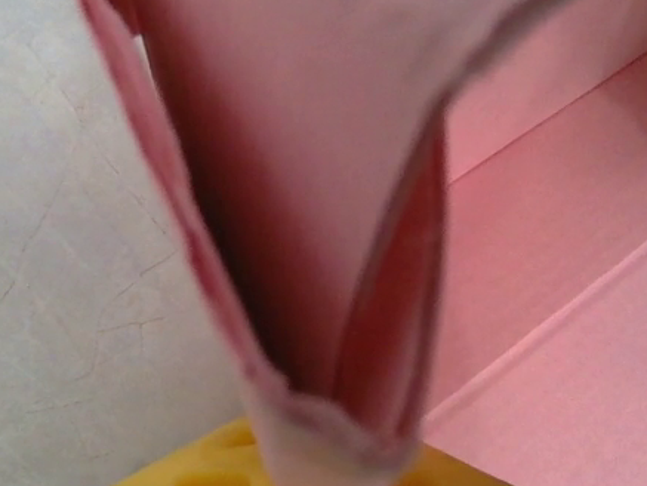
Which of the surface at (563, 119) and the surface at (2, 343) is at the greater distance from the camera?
The surface at (563, 119).
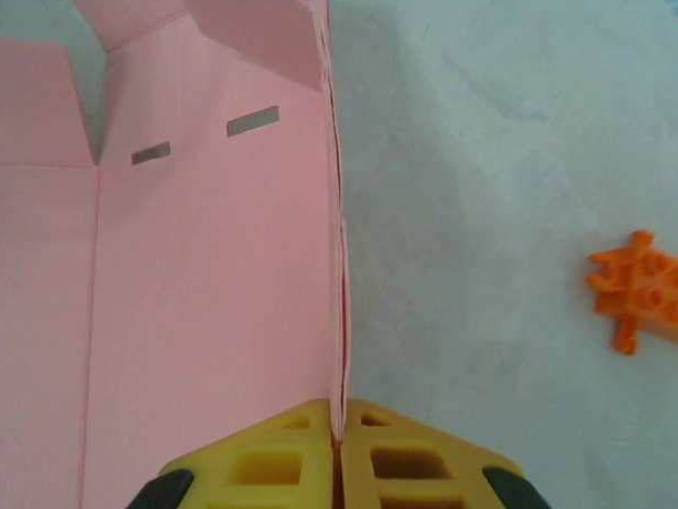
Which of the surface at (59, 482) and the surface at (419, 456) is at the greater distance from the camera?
The surface at (59, 482).
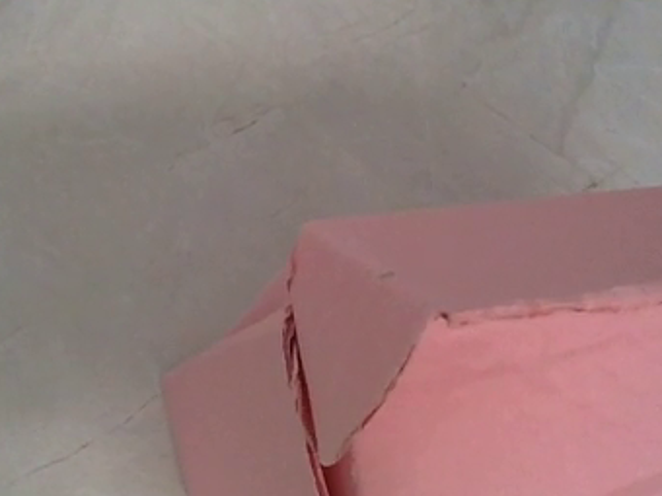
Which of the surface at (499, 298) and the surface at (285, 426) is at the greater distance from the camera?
The surface at (285, 426).
